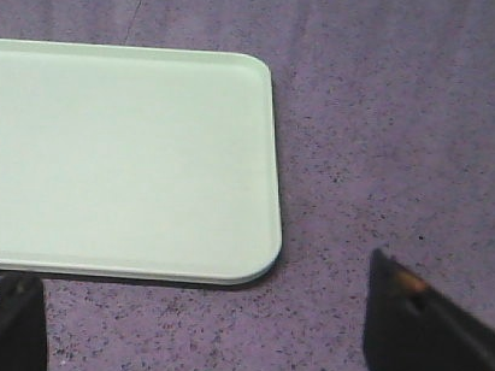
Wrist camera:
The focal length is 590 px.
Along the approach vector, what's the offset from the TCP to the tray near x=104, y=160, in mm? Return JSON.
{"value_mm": 296}

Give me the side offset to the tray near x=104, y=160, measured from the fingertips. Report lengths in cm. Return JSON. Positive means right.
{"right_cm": -7}

